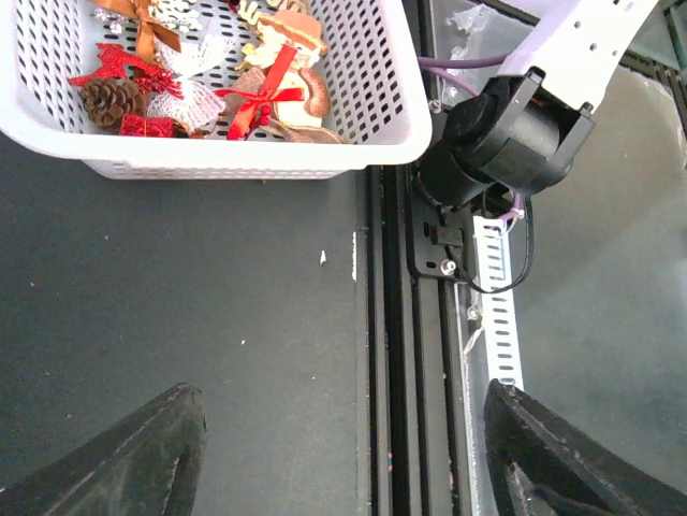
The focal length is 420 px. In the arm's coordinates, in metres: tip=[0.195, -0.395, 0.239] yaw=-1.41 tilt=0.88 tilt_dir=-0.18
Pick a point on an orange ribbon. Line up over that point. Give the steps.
Orange ribbon: at (170, 38)
Where the gripper would land: (227, 417)
Gap right in the image ≈ -0.081 m
Gap up in the image ≈ 0.281 m
Image right, in the arm's axes = (cos(yaw), sin(yaw)) = (cos(-1.41), sin(-1.41)) = (0.160, -0.987)
Image up, in the arm's axes = (-sin(yaw), cos(yaw)) = (0.987, 0.160)
Move = gap right · image right + gap up · image up = -0.081 · (0.160, -0.987) + 0.281 · (0.987, 0.160) = (0.264, 0.125) m
Target = tip + move = (0.195, -0.395) + (0.264, 0.125) = (0.459, -0.270) m
Distance to move = √(0.264² + 0.125²) = 0.292 m
Already lined up (within 0.02 m)? 0.292 ≥ 0.02, so no
